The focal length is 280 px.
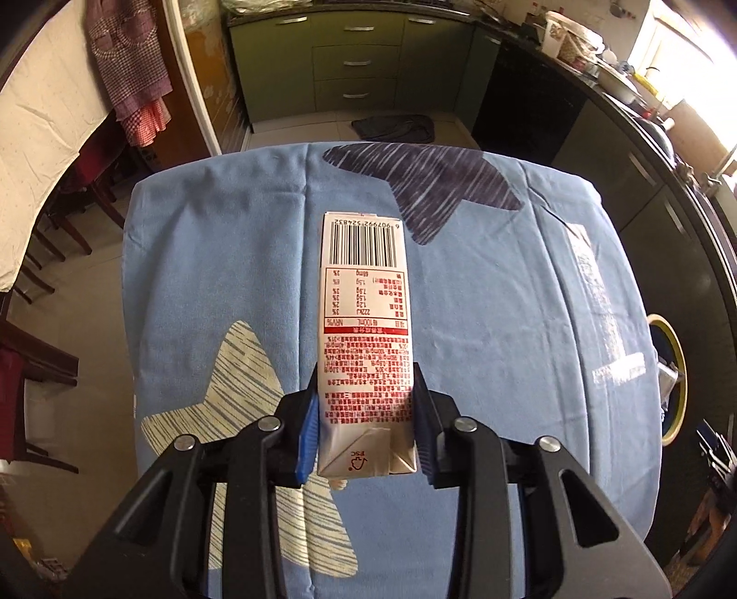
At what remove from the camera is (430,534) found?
16.0 centimetres

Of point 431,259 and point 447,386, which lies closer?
point 447,386

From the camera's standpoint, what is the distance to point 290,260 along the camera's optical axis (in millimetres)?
247

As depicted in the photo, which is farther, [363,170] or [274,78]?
[274,78]

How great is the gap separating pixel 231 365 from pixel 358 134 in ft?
5.197

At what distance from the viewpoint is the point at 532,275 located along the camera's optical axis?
25.3 cm

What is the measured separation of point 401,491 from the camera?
176 millimetres

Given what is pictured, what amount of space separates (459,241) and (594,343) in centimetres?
18.7

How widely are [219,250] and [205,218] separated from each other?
5.2cm

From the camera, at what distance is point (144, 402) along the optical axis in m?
0.187

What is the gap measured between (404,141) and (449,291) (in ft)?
4.856

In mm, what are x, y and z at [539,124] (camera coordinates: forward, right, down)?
(822, 704, -718)

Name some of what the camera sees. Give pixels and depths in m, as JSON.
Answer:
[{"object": "white drink carton", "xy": [366, 331], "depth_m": 0.098}, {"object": "blue tablecloth", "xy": [484, 299], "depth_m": 0.241}, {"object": "dark mat", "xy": [396, 128], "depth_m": 1.462}]

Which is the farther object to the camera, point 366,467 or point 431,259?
point 431,259

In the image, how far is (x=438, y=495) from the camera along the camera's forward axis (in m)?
0.174

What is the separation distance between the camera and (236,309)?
0.745 ft

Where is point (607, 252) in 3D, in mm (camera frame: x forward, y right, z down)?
(272, 323, -66)

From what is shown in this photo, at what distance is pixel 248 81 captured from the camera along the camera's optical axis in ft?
3.581
